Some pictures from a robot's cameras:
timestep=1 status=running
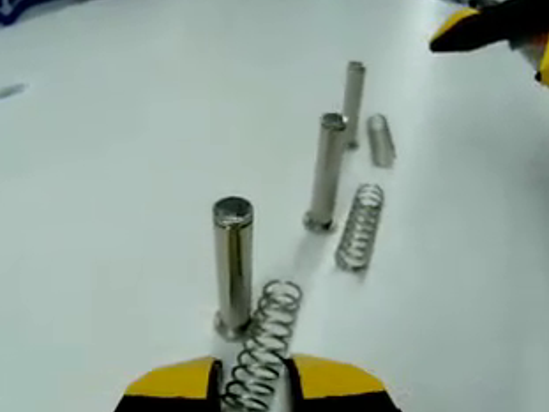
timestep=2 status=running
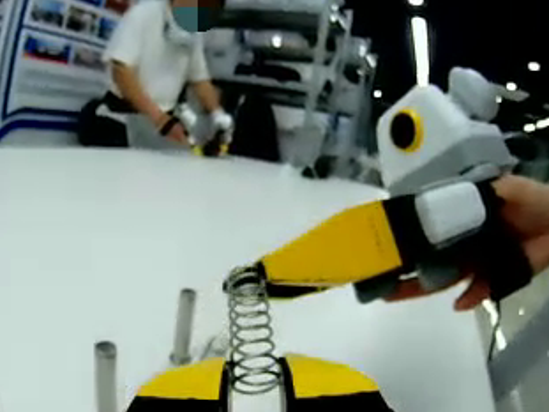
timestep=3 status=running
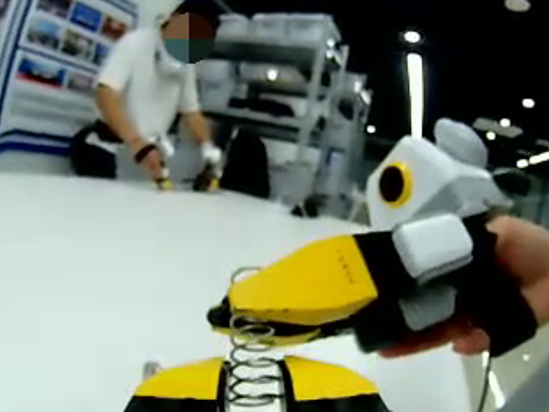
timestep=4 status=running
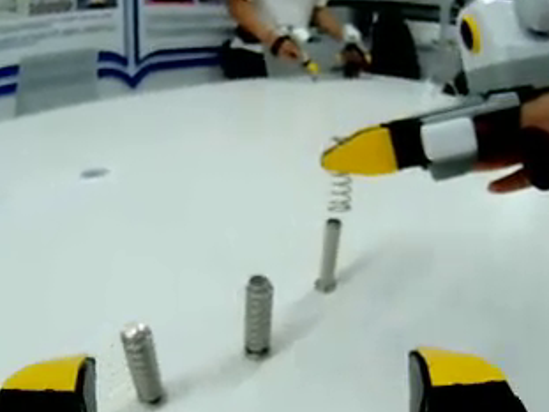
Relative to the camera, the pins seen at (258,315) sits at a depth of 0.206 m.
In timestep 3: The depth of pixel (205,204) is 1.323 m.
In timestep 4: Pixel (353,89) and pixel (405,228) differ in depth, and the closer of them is pixel (405,228).
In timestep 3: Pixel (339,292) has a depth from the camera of 0.120 m.
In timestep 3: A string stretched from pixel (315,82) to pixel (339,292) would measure 2.300 m.
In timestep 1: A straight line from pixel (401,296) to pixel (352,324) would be 0.028 m long.
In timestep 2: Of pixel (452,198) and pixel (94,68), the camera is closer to pixel (452,198).
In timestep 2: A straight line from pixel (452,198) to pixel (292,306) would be 0.263 m long.
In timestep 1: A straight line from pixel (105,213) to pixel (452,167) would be 0.222 m long.
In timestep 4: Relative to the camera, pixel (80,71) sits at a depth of 1.481 m.
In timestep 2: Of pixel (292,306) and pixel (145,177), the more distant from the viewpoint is pixel (145,177).
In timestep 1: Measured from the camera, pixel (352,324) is 0.142 m away.
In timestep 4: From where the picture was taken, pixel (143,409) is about 0.177 m away.
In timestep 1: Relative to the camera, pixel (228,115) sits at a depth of 0.282 m.
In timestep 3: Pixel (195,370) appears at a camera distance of 0.096 m.
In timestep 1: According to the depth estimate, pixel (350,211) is 0.190 m from the camera.
